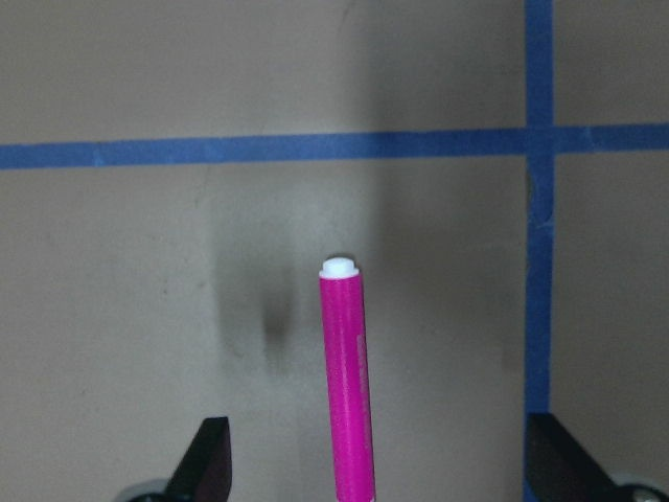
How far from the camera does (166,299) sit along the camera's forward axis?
0.189 meters

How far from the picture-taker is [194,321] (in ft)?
0.621

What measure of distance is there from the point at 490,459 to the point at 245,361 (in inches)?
4.10

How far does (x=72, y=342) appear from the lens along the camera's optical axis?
19.3cm

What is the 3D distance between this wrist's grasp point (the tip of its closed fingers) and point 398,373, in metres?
0.032

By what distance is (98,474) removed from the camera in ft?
0.657

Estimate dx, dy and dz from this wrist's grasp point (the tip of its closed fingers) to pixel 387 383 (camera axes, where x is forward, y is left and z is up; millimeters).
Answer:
(28, -7, 7)

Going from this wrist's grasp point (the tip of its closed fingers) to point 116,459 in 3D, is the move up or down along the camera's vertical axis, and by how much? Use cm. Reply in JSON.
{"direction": "down", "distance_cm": 2.7}

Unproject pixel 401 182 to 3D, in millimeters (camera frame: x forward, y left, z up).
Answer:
(179, -24, 26)

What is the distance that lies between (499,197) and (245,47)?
0.351 feet

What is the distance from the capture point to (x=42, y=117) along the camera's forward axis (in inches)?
7.15

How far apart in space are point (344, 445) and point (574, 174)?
0.434 feet

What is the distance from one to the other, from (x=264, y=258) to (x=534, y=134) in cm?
10.9

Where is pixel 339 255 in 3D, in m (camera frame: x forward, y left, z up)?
(0.183, -0.001, -0.001)

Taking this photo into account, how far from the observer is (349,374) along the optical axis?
0.182 m

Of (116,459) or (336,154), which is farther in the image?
(116,459)

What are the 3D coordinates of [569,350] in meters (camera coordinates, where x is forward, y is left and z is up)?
(0.184, -0.088, -0.037)

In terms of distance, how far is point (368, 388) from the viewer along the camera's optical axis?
7.39 inches

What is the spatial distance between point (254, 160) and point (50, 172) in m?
0.079

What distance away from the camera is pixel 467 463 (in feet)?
0.629

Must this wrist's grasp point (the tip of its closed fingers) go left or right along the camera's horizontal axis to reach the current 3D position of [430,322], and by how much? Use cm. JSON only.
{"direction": "right", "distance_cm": 2.3}

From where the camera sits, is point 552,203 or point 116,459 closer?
point 552,203

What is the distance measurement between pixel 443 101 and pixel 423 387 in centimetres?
10.8

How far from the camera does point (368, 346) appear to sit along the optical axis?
0.187 meters
